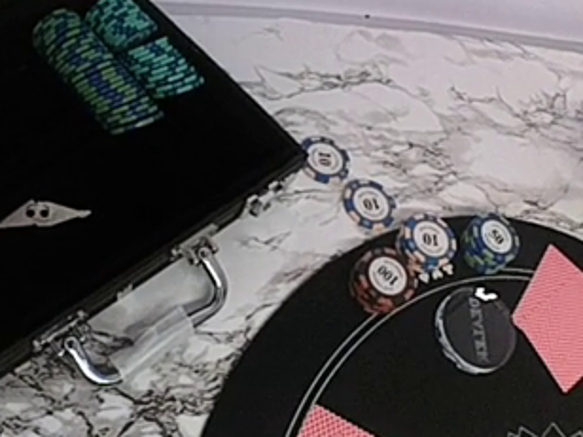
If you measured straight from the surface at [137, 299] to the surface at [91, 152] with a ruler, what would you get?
10.1cm

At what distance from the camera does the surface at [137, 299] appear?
36.7cm

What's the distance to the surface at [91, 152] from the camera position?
39.2cm

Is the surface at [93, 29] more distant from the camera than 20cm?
yes

